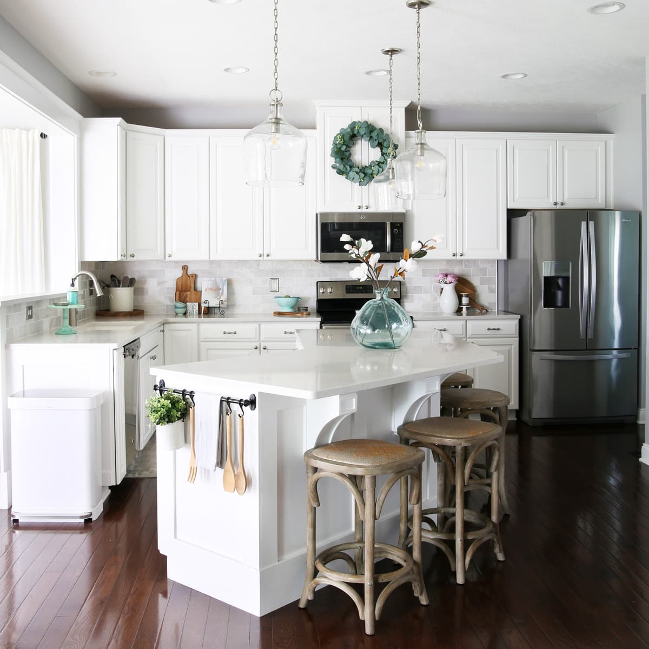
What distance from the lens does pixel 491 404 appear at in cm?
348

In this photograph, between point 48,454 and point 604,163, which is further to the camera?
point 604,163

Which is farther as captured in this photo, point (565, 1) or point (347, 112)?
point (347, 112)

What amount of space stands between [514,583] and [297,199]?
3.75m

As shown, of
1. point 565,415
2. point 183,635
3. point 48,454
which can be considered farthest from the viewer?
point 565,415

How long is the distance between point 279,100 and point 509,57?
237 centimetres

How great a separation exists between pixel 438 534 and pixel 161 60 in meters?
3.46

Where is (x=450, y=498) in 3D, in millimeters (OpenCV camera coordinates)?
(618, 851, 3336)

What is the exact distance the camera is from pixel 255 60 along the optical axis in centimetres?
452

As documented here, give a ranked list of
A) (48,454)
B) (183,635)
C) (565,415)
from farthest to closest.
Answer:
(565,415), (48,454), (183,635)

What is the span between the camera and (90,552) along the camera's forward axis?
3074 mm

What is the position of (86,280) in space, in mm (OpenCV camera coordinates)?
(-1906, -348, 5449)

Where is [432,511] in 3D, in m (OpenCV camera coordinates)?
(0.49, 0.85, 3.07)

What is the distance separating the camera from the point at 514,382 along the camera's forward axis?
5.70 metres

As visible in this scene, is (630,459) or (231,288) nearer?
(630,459)

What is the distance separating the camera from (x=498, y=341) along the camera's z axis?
5672 mm

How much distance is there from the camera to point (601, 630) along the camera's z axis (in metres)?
2.39

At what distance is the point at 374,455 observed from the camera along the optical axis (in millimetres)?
2434

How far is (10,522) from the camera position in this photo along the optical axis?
11.3ft

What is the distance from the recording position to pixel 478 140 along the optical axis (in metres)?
5.80

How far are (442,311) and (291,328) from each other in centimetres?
138

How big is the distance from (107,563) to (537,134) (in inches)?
189

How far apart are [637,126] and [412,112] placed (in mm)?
1854
